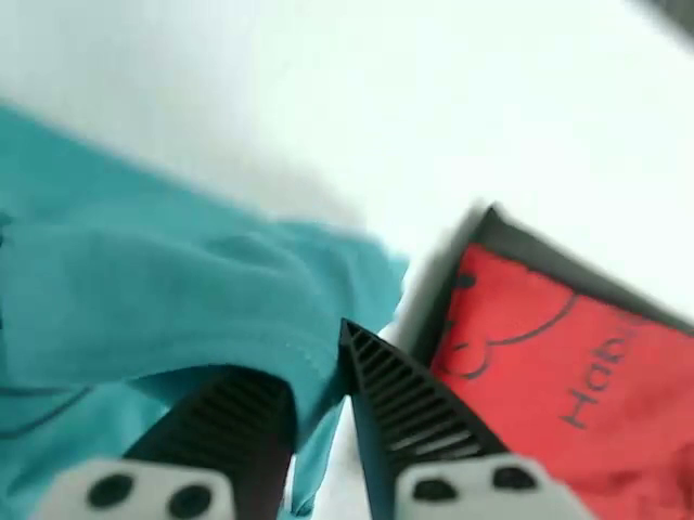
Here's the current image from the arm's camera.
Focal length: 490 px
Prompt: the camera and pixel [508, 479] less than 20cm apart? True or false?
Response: true

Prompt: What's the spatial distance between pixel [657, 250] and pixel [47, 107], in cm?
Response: 33.1cm

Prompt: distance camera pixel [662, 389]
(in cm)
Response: 24.4cm

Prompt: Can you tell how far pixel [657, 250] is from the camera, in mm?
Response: 287mm

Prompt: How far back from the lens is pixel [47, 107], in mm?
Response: 226mm

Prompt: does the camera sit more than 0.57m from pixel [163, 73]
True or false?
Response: false

